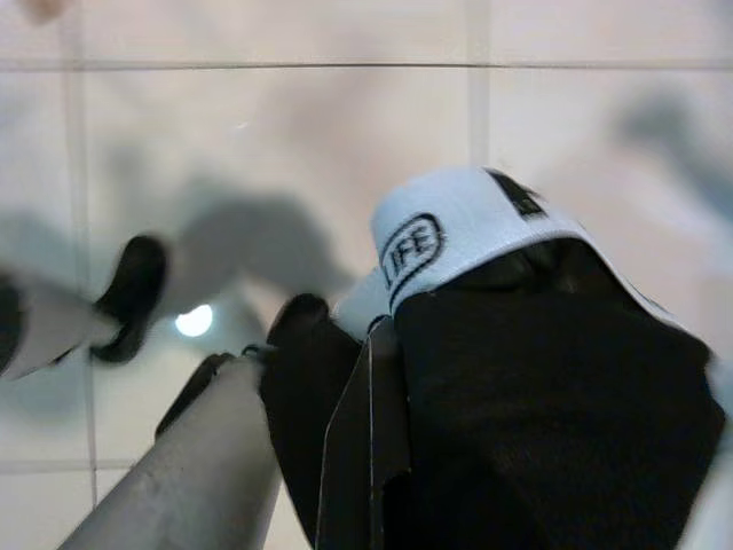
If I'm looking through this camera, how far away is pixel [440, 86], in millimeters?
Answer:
642 mm
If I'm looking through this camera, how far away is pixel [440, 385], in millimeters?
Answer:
78 mm
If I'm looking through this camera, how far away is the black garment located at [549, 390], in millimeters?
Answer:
82 mm
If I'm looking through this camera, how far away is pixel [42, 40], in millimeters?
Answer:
658 mm
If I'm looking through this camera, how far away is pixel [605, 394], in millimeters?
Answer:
81 mm
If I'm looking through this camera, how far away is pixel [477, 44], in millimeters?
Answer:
636 mm
